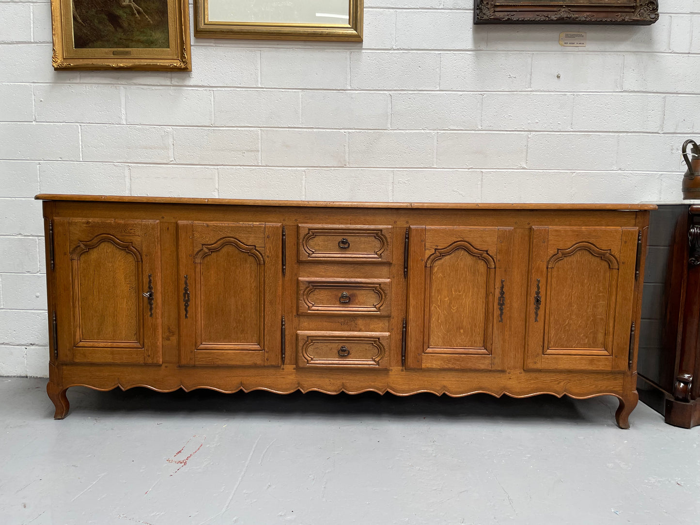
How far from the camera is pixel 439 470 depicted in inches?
63.2

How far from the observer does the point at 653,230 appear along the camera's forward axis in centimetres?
225

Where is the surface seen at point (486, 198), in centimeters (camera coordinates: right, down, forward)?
(73, -34, 244)

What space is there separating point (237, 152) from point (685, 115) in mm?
2359

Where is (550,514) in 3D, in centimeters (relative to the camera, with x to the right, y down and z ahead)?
(61, 76, 138)

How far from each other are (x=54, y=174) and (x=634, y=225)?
9.25 ft

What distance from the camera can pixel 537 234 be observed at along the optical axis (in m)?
1.84

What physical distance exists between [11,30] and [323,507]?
2760 millimetres

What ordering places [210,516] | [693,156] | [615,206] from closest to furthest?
[210,516]
[615,206]
[693,156]

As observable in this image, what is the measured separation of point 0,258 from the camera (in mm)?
2479

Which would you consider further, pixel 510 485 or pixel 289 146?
pixel 289 146

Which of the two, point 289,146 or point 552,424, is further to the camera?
point 289,146

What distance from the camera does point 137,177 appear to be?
2.44 m

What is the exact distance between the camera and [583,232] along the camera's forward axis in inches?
72.5

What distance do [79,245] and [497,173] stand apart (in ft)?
6.59

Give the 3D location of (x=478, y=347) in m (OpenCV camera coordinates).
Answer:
(0.53, 0.35, 1.89)

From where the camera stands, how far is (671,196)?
2.42 metres

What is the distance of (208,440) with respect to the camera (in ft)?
5.90

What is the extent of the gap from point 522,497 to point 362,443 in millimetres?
603

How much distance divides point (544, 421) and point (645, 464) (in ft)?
1.35

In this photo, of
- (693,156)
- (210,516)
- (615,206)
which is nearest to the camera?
(210,516)

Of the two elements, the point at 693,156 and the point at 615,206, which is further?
the point at 693,156

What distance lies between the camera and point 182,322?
189cm
